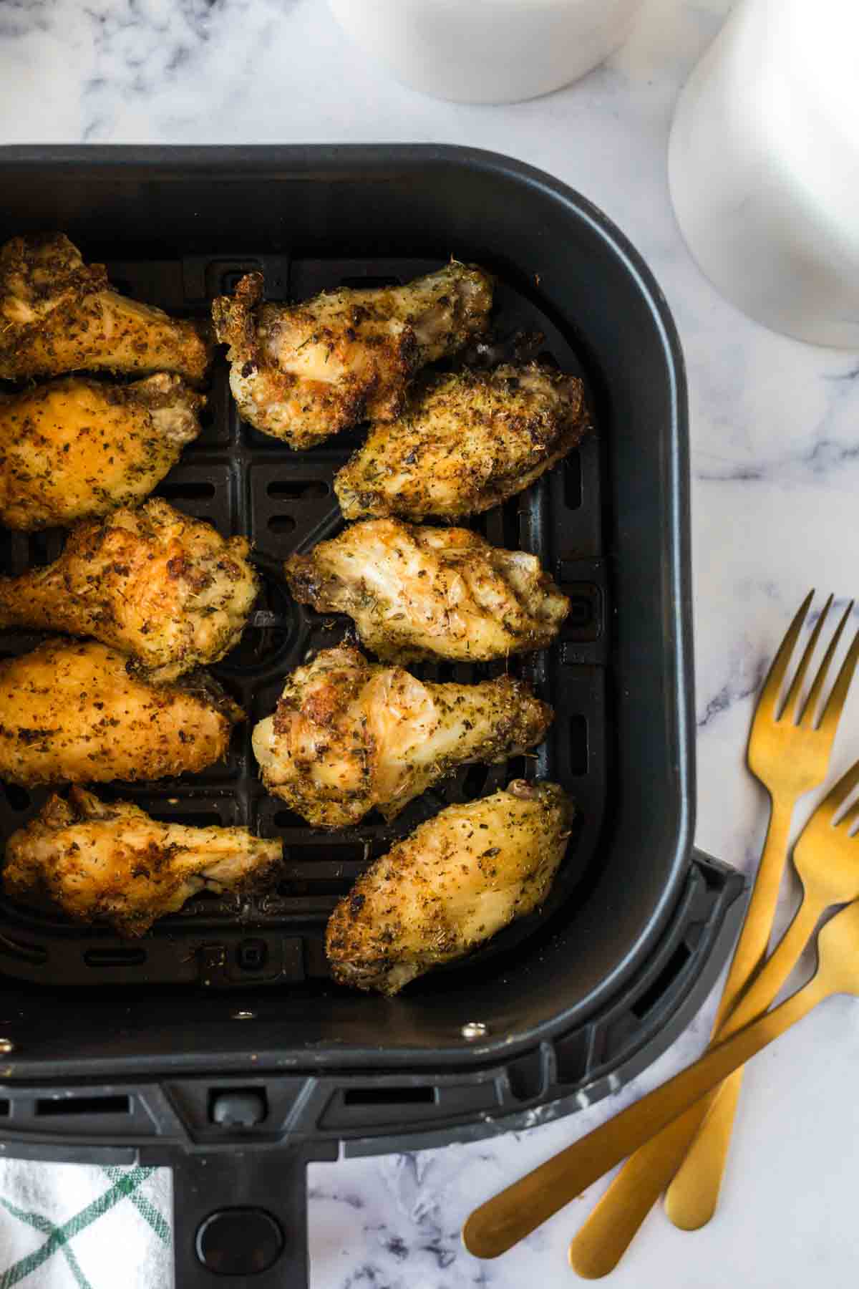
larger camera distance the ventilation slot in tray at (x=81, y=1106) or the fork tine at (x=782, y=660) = fork tine
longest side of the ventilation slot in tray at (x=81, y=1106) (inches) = 1
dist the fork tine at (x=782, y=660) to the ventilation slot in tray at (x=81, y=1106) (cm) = 26
